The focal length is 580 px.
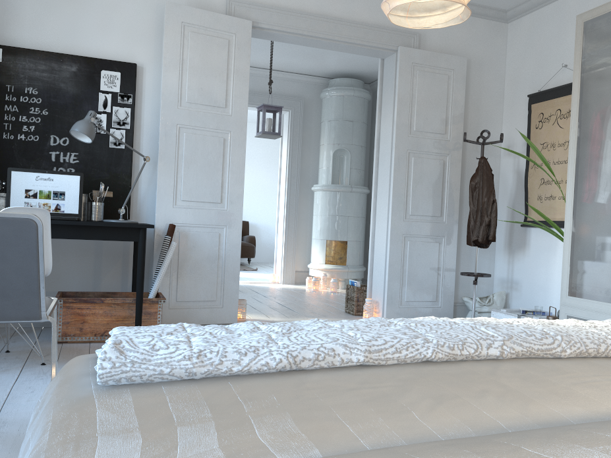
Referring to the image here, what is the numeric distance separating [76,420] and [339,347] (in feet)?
1.41

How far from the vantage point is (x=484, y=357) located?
3.59 ft

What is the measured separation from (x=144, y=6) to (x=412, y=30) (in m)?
2.23

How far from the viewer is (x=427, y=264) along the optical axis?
198 inches

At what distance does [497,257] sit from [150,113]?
10.7 feet

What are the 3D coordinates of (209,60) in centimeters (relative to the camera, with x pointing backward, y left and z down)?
(-435, 71, -125)

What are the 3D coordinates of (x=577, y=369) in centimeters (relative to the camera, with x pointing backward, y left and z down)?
(-108, -50, 26)

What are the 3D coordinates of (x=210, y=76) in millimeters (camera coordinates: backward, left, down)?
(-4356, 704, -1130)

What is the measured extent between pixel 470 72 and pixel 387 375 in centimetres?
476

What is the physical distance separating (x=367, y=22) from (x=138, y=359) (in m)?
4.50

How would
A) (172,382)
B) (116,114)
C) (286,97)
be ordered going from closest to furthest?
1. (172,382)
2. (116,114)
3. (286,97)

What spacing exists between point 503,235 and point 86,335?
11.8ft

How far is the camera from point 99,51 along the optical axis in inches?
166

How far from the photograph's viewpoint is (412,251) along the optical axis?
4.99 m

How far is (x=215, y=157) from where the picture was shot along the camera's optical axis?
173 inches

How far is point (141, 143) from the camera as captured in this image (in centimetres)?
432

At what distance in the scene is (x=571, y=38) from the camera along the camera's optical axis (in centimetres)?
461

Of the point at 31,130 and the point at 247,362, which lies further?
the point at 31,130

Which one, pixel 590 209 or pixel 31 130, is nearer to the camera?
pixel 31 130

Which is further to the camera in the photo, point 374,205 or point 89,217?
point 374,205

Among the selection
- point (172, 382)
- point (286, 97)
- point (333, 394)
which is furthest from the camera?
point (286, 97)

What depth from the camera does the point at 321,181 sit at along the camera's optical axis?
7671mm

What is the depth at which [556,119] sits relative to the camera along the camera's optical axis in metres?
4.67
